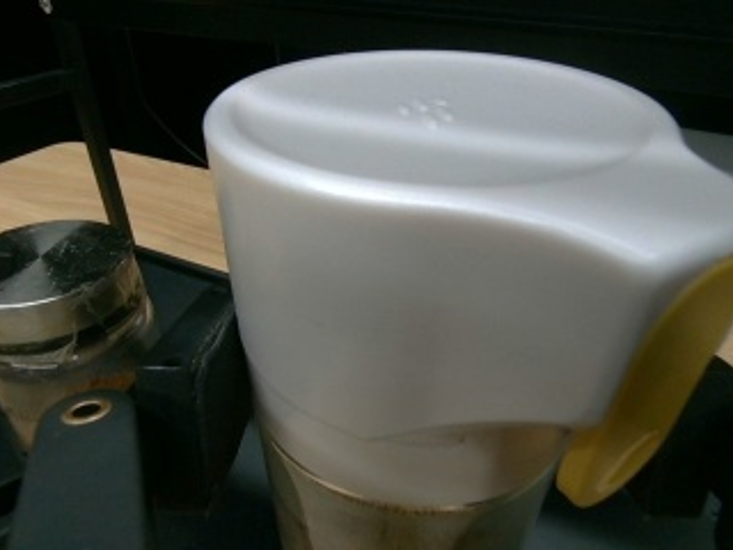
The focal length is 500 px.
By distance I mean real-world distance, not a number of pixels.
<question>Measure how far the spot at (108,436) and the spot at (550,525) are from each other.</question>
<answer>About 19.5 cm</answer>
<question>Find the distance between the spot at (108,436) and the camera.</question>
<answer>About 5.8 cm</answer>
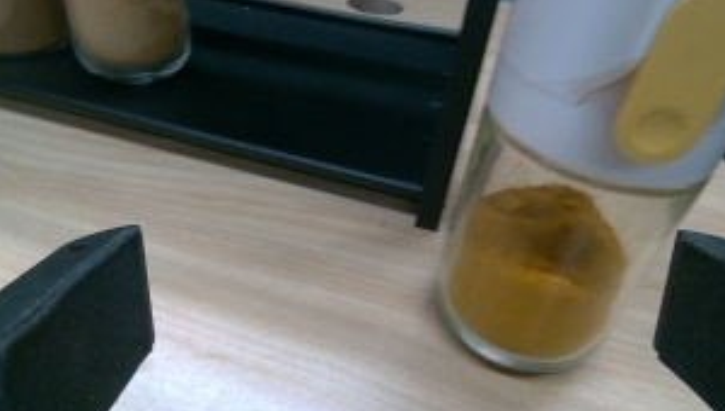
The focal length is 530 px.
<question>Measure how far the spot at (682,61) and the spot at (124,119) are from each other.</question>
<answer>About 19.7 cm</answer>
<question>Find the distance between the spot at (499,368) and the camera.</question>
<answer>About 14.5 cm</answer>
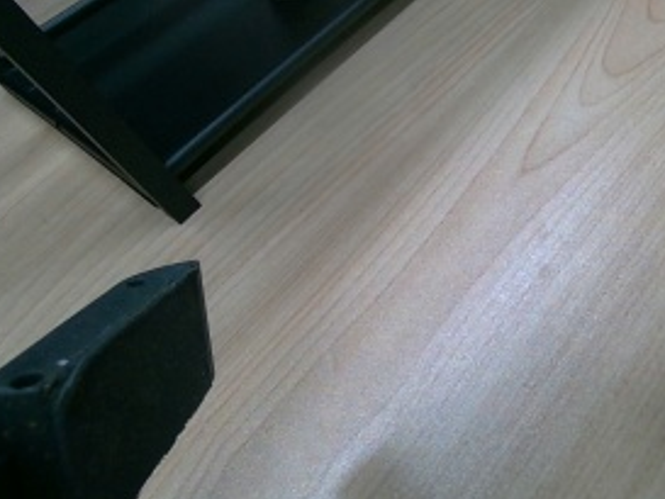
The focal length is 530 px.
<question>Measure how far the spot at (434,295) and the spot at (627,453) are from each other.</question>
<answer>About 4.3 cm</answer>
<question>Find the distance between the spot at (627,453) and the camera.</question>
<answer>About 7.0 cm</answer>
